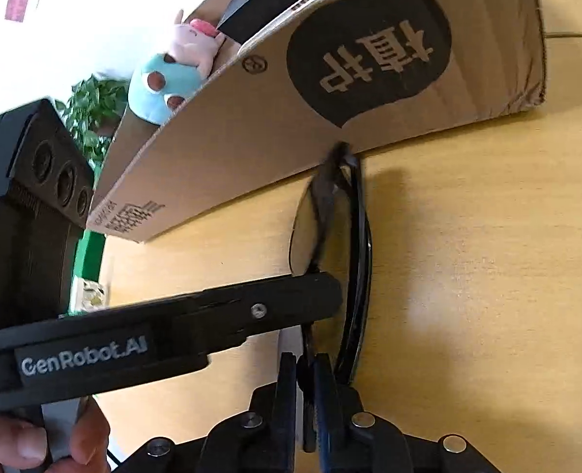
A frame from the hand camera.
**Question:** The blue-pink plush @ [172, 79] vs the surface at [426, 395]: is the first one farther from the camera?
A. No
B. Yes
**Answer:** B

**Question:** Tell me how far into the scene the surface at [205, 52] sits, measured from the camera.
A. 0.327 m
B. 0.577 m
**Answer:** A

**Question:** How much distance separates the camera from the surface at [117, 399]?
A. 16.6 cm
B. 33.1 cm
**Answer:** B

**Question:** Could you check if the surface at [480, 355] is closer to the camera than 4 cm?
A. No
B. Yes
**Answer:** A

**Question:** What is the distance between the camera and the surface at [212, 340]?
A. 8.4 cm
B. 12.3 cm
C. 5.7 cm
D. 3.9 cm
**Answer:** A

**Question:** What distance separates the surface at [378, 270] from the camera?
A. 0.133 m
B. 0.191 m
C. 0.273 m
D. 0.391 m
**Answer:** A

